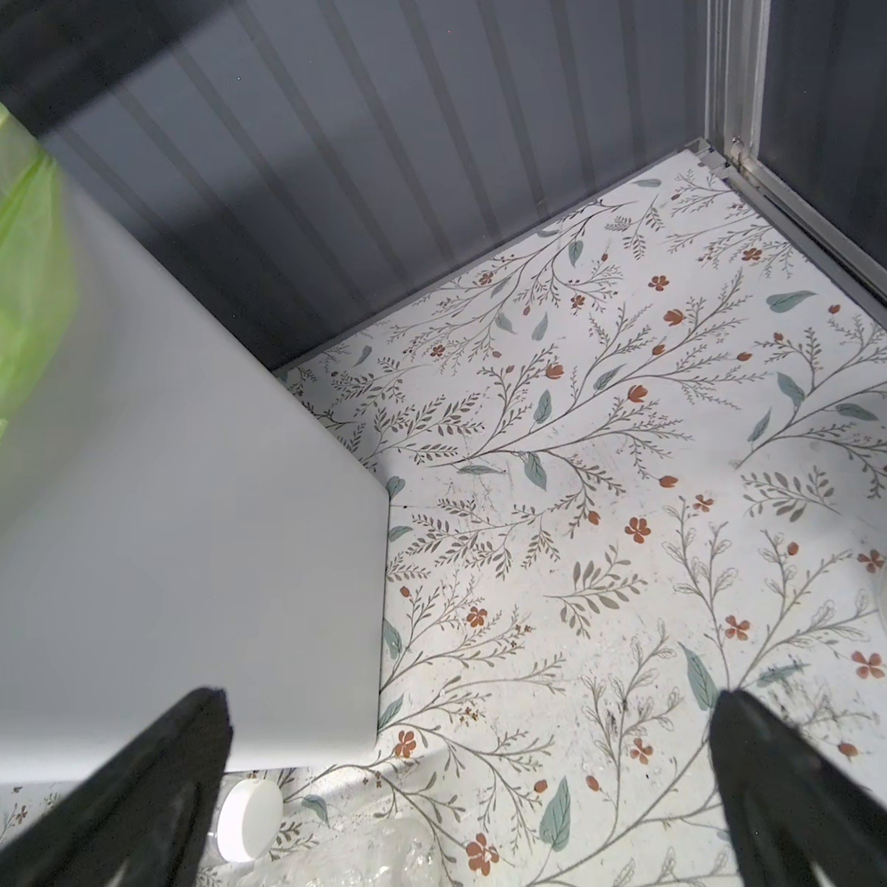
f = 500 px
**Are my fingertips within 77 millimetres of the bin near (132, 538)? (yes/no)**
no

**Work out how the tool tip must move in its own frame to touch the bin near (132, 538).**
135 millimetres to the left; 40 millimetres down; 103 millimetres forward

